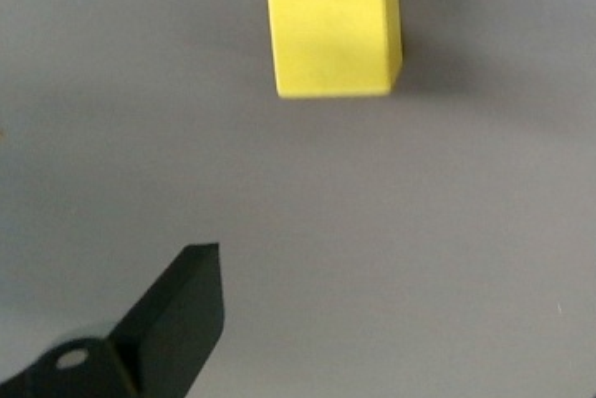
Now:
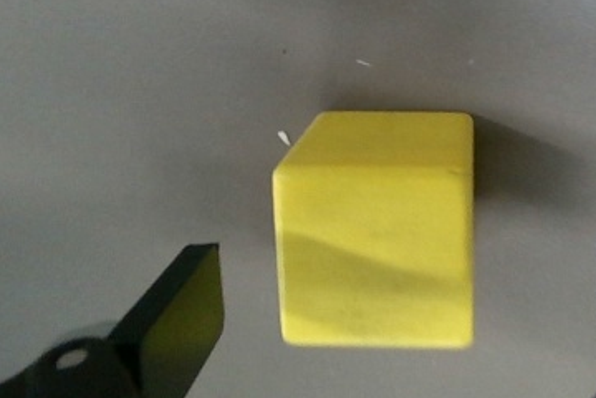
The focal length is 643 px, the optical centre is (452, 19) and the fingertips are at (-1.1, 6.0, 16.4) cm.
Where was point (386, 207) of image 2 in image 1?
[340, 7]
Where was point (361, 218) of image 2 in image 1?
[324, 15]
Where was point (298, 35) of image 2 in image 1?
out of view
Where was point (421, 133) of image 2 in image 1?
out of view
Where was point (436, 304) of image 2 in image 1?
[368, 66]
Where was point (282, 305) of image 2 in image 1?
[276, 72]
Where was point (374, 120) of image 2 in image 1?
out of view
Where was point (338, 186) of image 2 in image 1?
out of view
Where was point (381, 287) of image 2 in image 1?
[335, 58]
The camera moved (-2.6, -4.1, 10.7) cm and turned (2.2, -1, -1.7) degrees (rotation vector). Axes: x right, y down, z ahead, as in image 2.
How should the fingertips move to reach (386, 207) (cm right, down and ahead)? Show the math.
Same point in image 1: (340, 7)
Lens distortion: small
Without the rotation = (340, 7) rotated by (-2.2, 1, 1.7) degrees = (352, 29)
Parallax in y = 29 - 207 = -178 px
Pixels from centre = 29 - 19 = 10 px
Depth = (focal length * move down - pixels from centre * move ahead) / parallax = (643 * (-4.1) - 10 * 10.7) / (-178) = (-2636.3 - 107) / (-178) = -2743.3 / (-178) = 15.4 cm
Right of the camera = (x - centre x) * depth / focal length = (386 - 452) * 15.4 / 643 = -1.6 cm
Down from the camera = (y - centre y) * depth / focal length = (207 - 19) * 15.4 / 643 = 4.5 cm
Offset = (right, down, depth) - fingertips = (-1.6, 4.5, 15.4) - (-1.1, 6.0, 16.4) = (-0.5, -1.5, -1.0) cm
If I closed now, would that point be between the fingertips? maybe
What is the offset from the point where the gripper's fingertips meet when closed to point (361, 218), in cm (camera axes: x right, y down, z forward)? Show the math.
Same point in image 1: (324, 15)
Lens distortion: small
Without the rotation = (324, 15) rotated by (-2.2, 1, 1.7) degrees = (335, 36)
Parallax in y = 36 - 218 = -182 px
Pixels from centre = 36 - 19 = 17 px
Depth = (focal length * move down - pixels from centre * move ahead) / parallax = (643 * (-4.1) - 17 * 10.7) / (-182) = (-2636.3 - 181.9) / (-182) = -2818.2 / (-182) = 15.5 cm
Right of the camera = (x - centre x) * depth / focal length = (361 - 452) * 15.5 / 643 = -2.2 cm
Down from the camera = (y - centre y) * depth / focal length = (218 - 19) * 15.5 / 643 = 4.8 cm
Offset = (right, down, depth) - fingertips = (-2.2, 4.8, 15.5) - (-1.1, 6.0, 16.4) = (-1.1, -1.2, -0.9) cm
If I closed now, would that point be between the fingertips? maybe
